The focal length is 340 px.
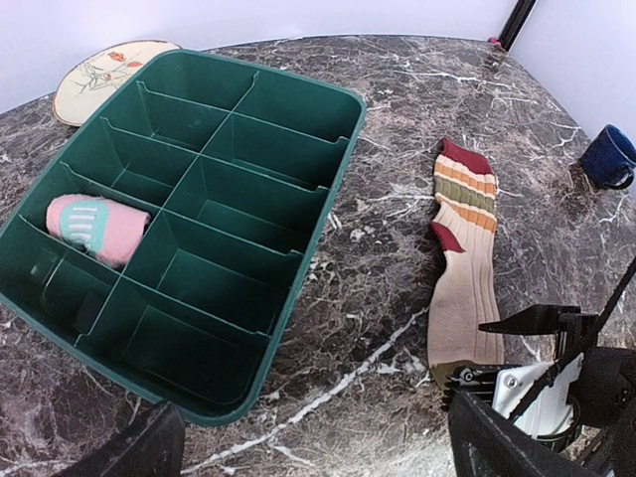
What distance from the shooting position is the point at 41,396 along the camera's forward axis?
212 millimetres

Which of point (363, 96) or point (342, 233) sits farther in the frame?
point (363, 96)

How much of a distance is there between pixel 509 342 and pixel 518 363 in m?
0.024

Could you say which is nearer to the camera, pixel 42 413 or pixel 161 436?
pixel 161 436

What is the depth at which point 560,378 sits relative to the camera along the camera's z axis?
169mm

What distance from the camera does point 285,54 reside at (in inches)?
18.77

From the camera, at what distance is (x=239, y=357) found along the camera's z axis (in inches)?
10.13

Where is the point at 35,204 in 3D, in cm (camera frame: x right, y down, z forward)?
(-22.9, -3.0, 22.0)

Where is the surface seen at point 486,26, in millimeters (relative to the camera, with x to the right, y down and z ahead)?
(437, -527, 648)

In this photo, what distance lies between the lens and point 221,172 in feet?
0.918

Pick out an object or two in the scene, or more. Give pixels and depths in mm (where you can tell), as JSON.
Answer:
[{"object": "blue mug", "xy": [608, 157]}, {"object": "pink sock", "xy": [95, 228], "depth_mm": 227}, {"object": "green tray", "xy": [339, 169]}]

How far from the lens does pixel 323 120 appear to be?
341mm

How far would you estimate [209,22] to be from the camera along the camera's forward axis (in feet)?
1.483

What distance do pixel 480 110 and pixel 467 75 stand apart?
112 mm

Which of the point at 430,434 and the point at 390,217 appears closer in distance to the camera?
the point at 430,434

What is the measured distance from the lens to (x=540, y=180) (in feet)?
1.381

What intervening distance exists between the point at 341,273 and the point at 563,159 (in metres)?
0.468

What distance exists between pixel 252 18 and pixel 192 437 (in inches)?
22.73
